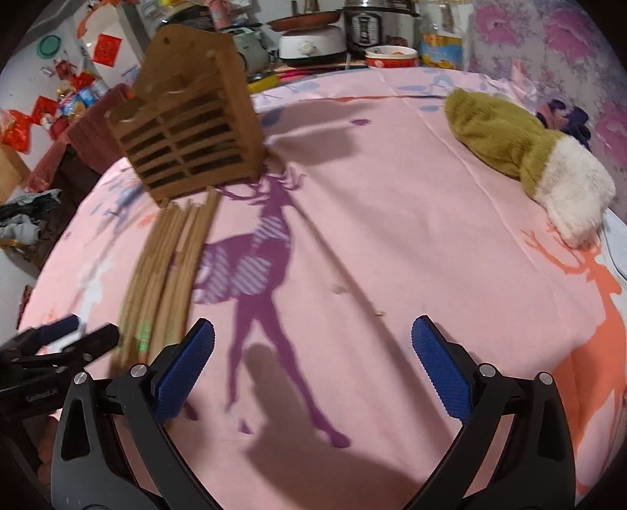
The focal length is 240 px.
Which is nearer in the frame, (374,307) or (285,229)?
(374,307)

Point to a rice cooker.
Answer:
(366, 28)

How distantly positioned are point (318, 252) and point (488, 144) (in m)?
0.180

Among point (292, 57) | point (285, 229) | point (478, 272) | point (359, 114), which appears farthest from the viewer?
point (292, 57)

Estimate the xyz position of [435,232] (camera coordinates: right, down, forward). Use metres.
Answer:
(0.081, -0.012, 0.146)

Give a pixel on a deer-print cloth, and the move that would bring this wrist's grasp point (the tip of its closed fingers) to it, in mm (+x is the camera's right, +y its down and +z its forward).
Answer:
(392, 235), offset (50, -47, 22)

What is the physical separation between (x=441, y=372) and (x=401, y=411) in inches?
1.26

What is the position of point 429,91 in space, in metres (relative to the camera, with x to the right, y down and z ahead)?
(0.198, -0.273, 0.313)

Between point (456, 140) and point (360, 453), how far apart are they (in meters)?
0.283

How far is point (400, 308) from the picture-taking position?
12.2 centimetres

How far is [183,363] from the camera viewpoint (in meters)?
0.076

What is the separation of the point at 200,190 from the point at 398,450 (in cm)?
27.9

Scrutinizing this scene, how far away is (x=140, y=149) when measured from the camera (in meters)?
0.192

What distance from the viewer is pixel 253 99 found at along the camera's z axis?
0.408m

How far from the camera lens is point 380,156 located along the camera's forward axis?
208 millimetres

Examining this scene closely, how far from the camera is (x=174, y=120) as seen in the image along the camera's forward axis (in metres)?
0.173

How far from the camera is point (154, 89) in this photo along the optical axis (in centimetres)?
14.9

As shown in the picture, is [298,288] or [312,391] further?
[298,288]

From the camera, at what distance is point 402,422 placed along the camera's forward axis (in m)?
0.086
